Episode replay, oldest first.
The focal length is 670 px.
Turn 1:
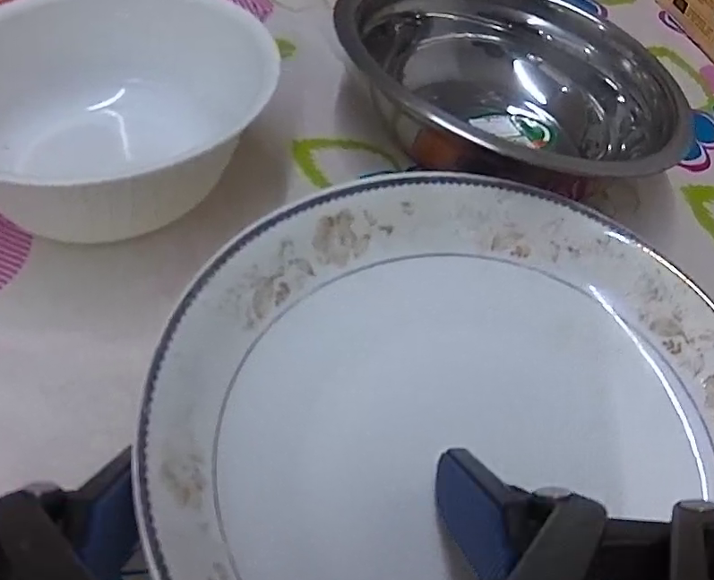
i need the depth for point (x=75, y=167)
roughly 21.6 cm

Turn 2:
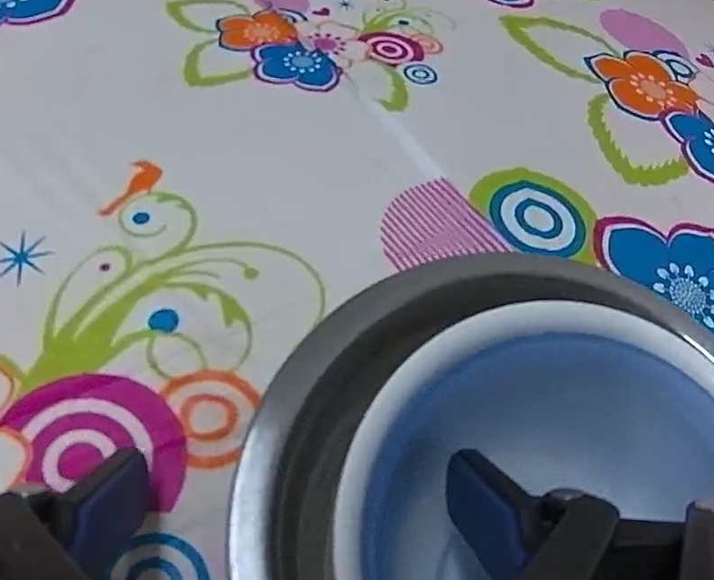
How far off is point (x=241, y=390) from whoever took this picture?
roughly 17.9 cm

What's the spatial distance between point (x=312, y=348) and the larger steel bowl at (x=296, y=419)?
roughly 1.6 cm

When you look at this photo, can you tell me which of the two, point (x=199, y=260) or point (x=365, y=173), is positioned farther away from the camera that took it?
point (x=365, y=173)

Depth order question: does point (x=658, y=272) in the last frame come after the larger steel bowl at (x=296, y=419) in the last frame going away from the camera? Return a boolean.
true

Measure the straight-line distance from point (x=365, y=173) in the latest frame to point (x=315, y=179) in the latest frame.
roughly 1.9 cm

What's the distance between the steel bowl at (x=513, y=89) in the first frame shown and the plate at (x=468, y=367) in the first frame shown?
roughly 13.5 cm

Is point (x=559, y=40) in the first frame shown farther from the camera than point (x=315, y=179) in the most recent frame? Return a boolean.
true

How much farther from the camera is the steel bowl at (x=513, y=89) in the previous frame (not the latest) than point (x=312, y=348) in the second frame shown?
12.9 cm

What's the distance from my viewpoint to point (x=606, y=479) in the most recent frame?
roughly 15.2 cm

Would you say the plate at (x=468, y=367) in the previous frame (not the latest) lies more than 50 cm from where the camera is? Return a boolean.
false

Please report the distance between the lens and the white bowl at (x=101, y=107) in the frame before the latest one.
roughly 22.5 cm

